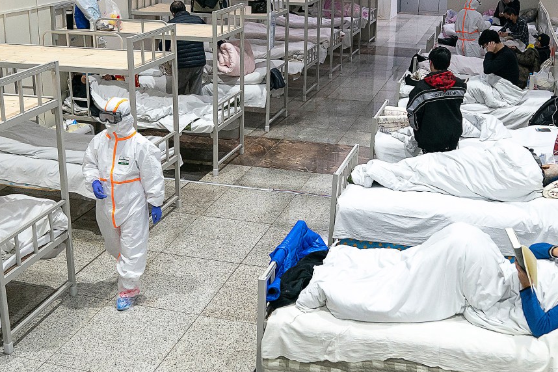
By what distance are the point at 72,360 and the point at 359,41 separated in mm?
11488

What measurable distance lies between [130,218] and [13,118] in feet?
3.47

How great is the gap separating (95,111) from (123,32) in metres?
1.08

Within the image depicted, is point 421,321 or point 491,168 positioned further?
point 491,168

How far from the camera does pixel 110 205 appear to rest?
15.5ft

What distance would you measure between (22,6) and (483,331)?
541cm

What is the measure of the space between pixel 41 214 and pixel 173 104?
2320mm

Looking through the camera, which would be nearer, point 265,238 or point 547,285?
point 547,285

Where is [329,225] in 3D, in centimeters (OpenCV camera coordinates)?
(43, 33, 562)

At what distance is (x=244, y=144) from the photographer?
8542mm

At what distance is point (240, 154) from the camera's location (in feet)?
26.7

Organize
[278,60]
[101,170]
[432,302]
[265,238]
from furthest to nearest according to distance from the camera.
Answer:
[278,60], [265,238], [101,170], [432,302]

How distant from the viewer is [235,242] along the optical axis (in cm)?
580

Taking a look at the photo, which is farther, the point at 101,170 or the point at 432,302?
the point at 101,170

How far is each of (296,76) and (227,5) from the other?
2.68 m

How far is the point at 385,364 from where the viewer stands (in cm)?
362

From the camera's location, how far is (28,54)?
5806 millimetres

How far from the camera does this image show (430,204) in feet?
16.7

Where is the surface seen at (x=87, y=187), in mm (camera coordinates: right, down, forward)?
(-1342, 11, 4701)

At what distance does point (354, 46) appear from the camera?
1496 centimetres

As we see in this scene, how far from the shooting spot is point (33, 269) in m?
5.33

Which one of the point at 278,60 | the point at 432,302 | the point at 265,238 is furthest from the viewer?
the point at 278,60

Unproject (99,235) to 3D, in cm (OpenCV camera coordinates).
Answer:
(-160, 44, 597)
